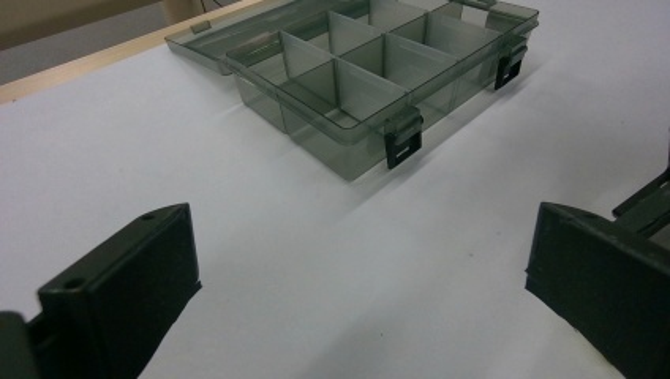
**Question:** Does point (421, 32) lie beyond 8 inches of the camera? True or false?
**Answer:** true

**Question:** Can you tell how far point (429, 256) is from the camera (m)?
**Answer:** 0.175 meters from the camera.

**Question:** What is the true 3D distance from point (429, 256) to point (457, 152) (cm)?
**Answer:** Straight line: 8.3 centimeters.

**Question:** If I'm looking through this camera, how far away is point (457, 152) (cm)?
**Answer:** Looks like 22.4 centimeters.

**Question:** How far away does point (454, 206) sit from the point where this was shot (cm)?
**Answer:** Point (454, 206) sits about 19.5 centimeters away.

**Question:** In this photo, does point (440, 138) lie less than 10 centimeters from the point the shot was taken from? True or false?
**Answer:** false

